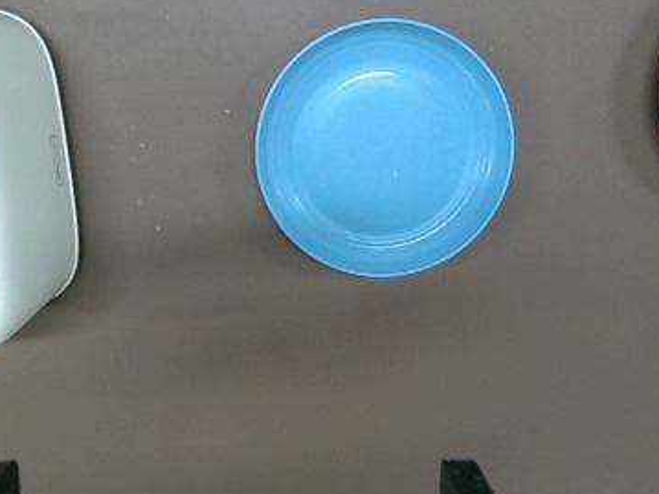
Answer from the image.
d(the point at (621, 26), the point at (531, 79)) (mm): 79
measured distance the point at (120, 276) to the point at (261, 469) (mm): 211
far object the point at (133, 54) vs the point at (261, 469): point at (261, 469)
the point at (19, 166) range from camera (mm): 439
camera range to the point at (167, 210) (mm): 569
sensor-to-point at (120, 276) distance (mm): 580
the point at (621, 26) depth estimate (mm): 560
